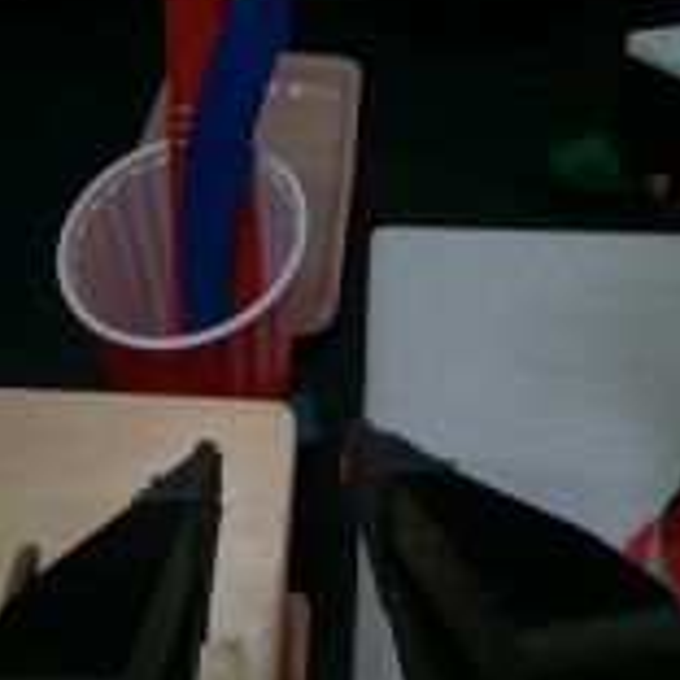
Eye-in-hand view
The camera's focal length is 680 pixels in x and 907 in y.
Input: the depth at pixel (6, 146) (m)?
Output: I'd estimate 0.471 metres.
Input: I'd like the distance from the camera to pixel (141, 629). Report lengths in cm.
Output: Depth: 7.6 centimetres.
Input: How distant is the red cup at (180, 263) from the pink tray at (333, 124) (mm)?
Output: It comes to 209 millimetres.
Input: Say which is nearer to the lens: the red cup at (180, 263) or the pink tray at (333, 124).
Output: The nearer one is the red cup.
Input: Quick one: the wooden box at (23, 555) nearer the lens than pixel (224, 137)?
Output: Yes.
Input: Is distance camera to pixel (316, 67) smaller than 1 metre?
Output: Yes.
